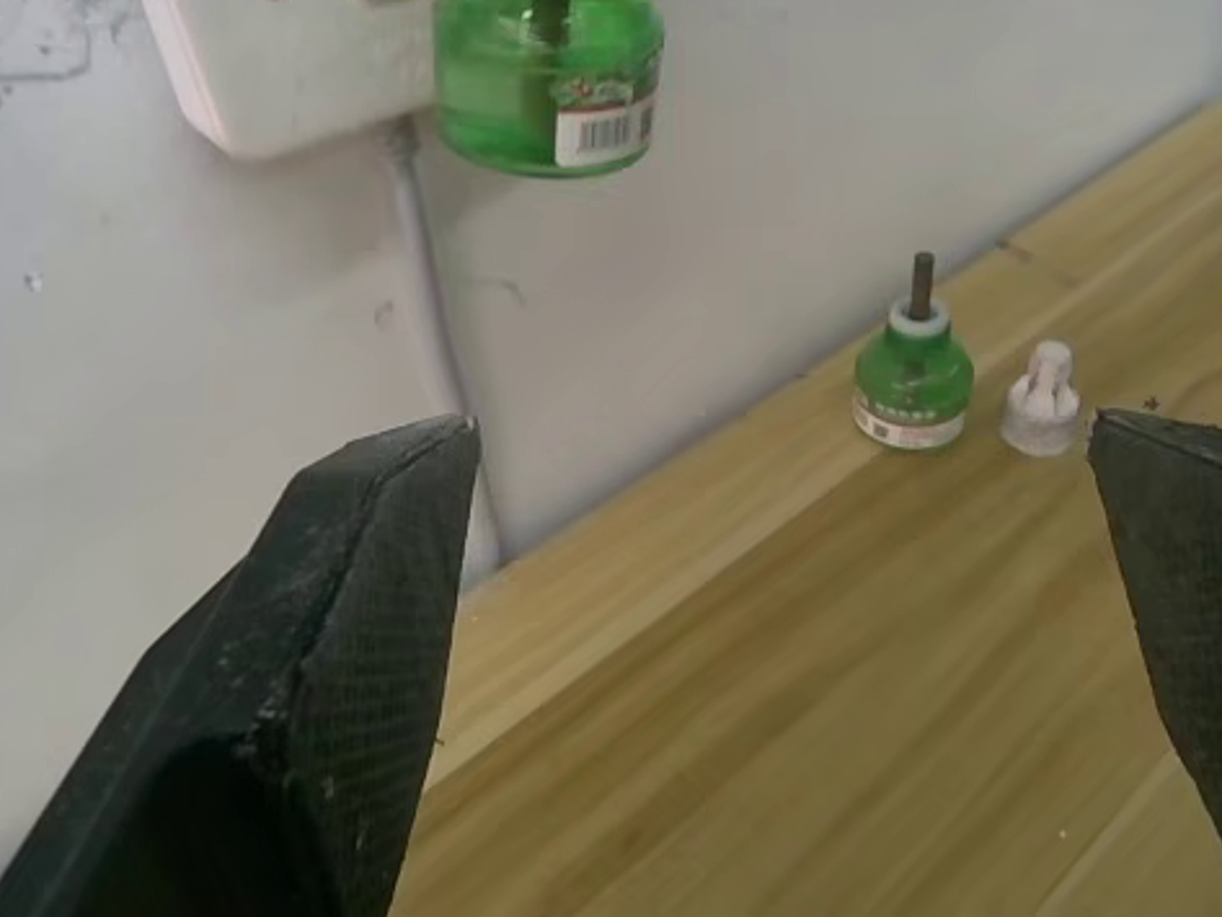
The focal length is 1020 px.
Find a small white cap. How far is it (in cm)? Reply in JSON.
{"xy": [1045, 399], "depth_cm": 37.0}
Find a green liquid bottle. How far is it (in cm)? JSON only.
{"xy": [543, 68], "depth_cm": 17.9}
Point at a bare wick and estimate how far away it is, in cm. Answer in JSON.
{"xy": [923, 285], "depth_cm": 35.9}
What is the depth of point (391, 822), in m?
0.074
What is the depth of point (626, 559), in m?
0.344
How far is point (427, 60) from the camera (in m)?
0.232
